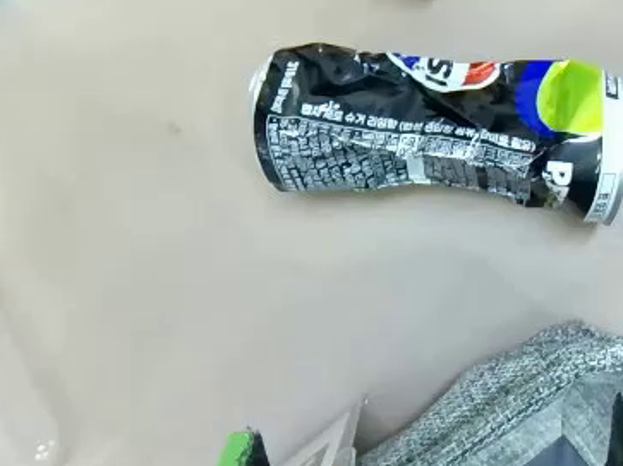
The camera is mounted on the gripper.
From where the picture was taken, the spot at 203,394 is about 27 centimeters away.
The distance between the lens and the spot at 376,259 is 25 centimeters.
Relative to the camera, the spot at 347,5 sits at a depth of 27 centimeters.
